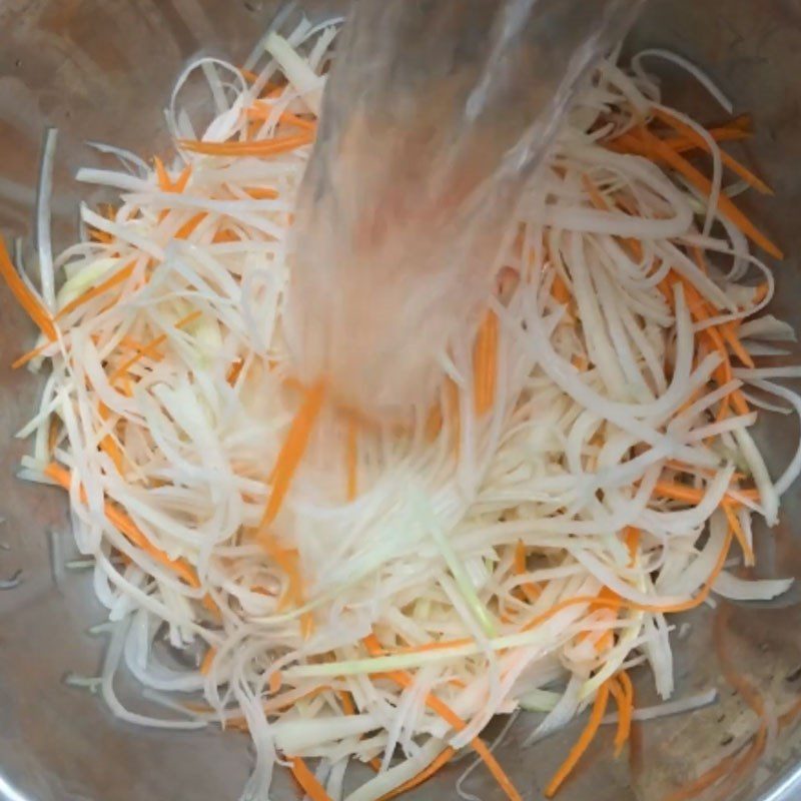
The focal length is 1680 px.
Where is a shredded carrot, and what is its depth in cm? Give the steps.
Pixel: (604, 605)
Opposite edges: (403, 650), (718, 575)
Apparent size = √((718 − 403)² + (650 − 575)²) = 324 px
True size ≈ 9.0 cm
Distance from the camera = focal length × true size / apparent size = 1680 × 9.0 / 324 = 46.7 cm
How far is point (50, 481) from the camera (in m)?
0.478
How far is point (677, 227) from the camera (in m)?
0.484
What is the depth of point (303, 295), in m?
0.467
